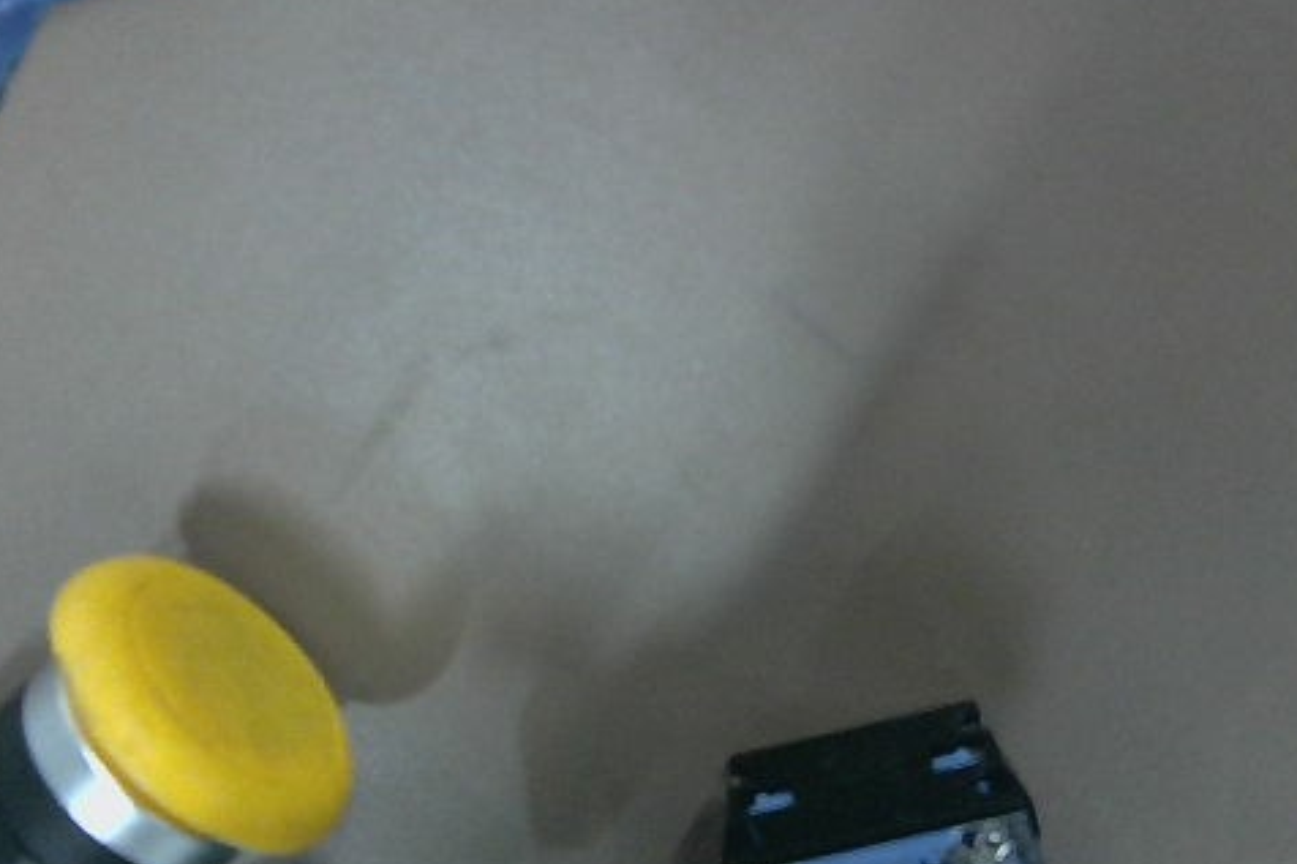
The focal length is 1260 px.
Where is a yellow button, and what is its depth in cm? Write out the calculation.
Position in the image: (205, 707)
Edge pixels: (73, 577), (327, 832)
Apparent size = √((327 − 73)² + (832 − 577)²) = 360 px
Real size ≈ 3.8 cm
Depth = focal length × real size ÷ apparent size = 1260 × 3.8 ÷ 360 = 13.3 cm
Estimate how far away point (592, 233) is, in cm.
14.6
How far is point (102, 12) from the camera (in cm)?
14.1
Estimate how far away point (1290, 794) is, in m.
0.164
